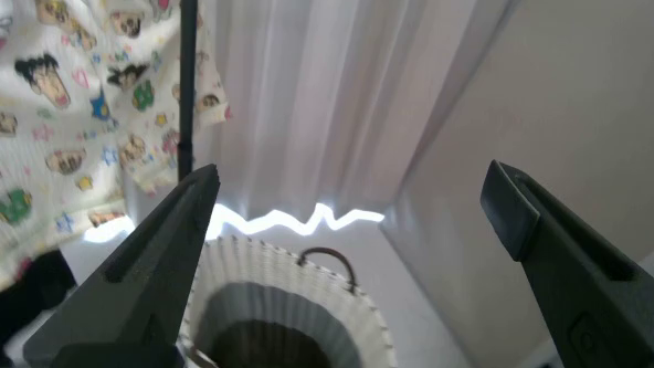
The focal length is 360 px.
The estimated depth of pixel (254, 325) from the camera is 988 millimeters.
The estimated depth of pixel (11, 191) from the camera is 432 millimeters.
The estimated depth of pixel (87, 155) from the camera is 481 millimeters.
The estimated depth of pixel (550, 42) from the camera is 1051 millimeters.
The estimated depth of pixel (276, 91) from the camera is 1080 millimeters.
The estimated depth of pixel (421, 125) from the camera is 1388 millimeters.
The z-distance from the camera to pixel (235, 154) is 1175 millimeters.
